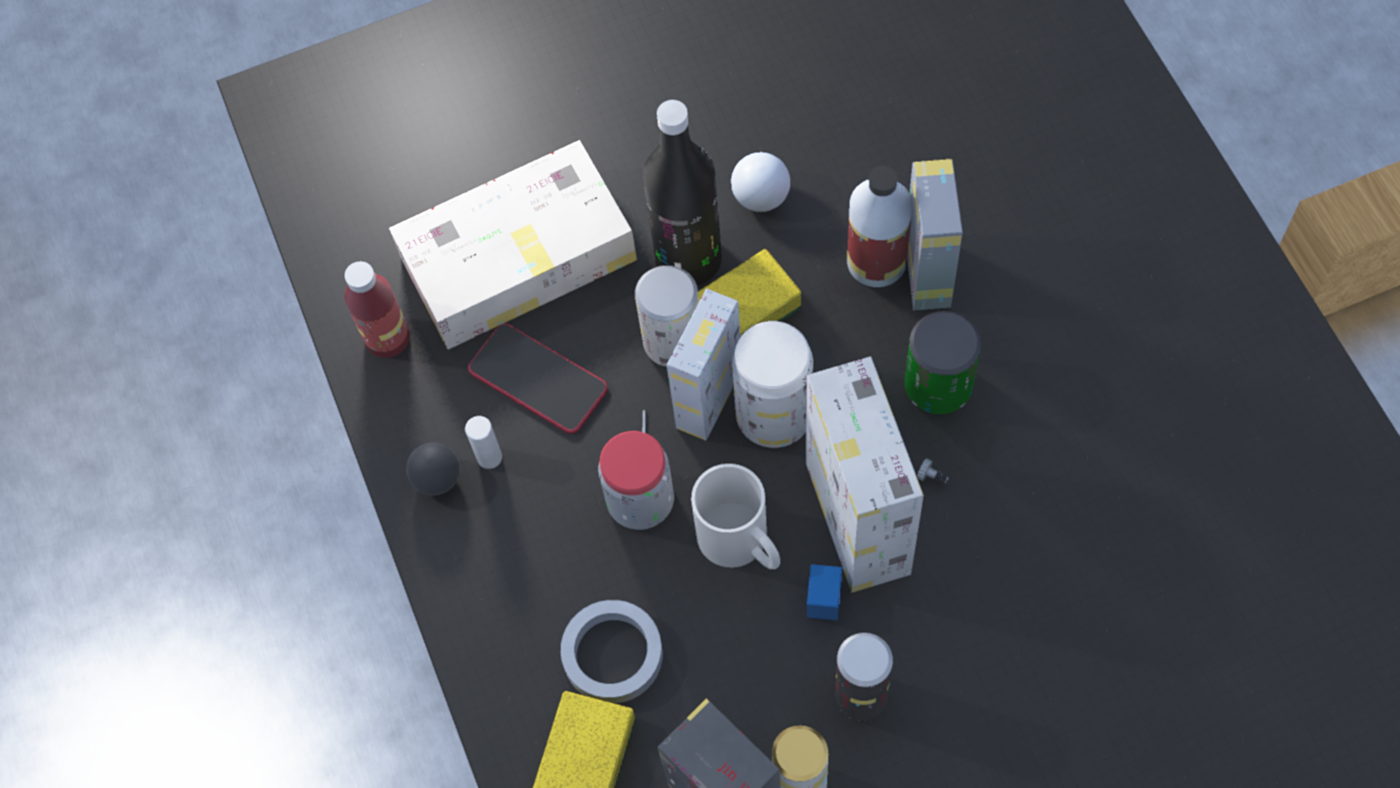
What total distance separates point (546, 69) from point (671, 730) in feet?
2.70

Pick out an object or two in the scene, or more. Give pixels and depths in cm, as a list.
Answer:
- mug (732, 508): 203.1 cm
- box (514, 244): 210.4 cm

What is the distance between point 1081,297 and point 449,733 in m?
1.19

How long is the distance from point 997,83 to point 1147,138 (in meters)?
0.19

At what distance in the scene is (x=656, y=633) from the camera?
195.7 cm

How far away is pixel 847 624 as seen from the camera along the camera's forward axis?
77.78 inches

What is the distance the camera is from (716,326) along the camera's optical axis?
1.94 m

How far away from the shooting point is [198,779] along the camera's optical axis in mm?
2766

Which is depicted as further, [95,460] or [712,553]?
[95,460]

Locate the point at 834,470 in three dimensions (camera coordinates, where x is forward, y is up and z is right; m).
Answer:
(1.848, -0.074, 0.131)

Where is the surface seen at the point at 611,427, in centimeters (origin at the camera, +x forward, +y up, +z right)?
(208.1, -3.7, -9.7)

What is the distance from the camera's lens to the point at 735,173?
214.8 cm

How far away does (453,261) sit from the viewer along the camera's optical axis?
209.9 centimetres

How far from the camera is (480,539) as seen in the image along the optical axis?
2.04m

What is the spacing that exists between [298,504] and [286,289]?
0.38m

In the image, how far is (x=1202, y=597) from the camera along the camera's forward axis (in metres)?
1.97

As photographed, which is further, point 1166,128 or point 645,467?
point 1166,128
